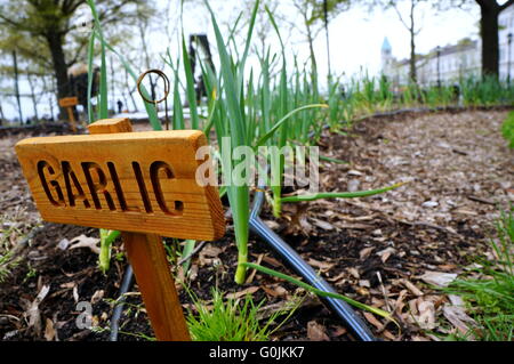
For a 3 inches opening, is the wooden stake at 150,267 narrow enough?
Answer: yes
How far from the camera would you say the wooden sign post at 128,199 is in inches? No need to be exact.
Answer: It's about 20 inches away.
